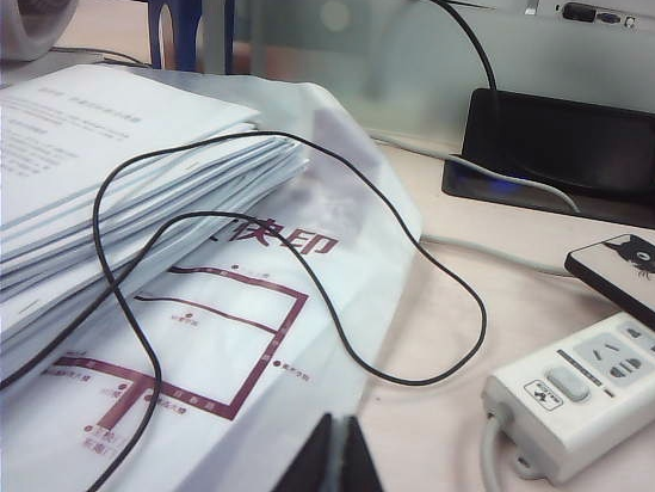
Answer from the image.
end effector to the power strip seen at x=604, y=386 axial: 5.7 inches
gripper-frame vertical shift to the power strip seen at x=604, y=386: Down 5.8 inches
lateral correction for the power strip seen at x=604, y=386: Right
